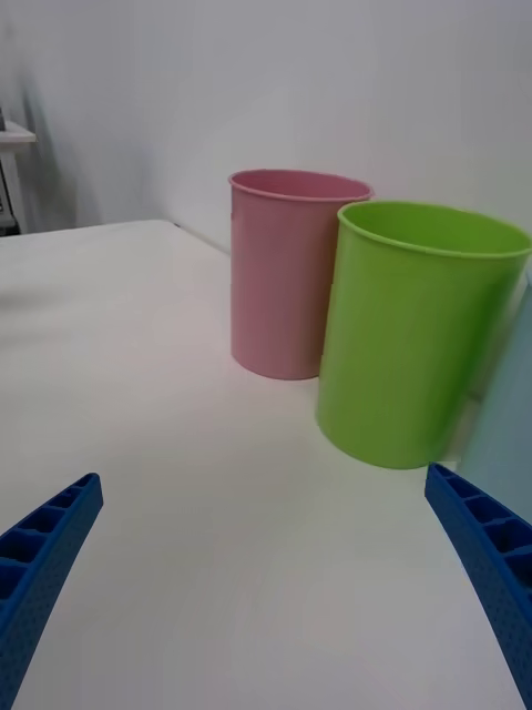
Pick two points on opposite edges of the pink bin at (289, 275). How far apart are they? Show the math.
Real size ≈ 26.7 cm
Edges: (300, 171), (300, 379)
Size in pixels = 379 − 171 = 208 px
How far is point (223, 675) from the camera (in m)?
0.272
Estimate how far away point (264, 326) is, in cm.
52.4
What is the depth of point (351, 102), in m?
0.568
